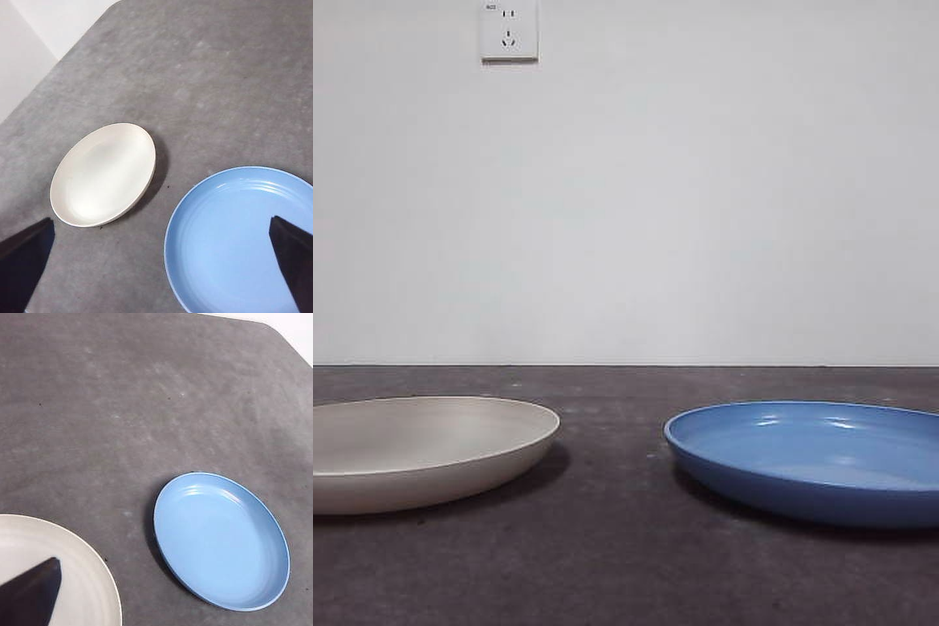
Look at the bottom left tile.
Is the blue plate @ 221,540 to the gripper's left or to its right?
right
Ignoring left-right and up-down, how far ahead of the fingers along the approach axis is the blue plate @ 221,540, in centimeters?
32.1 cm
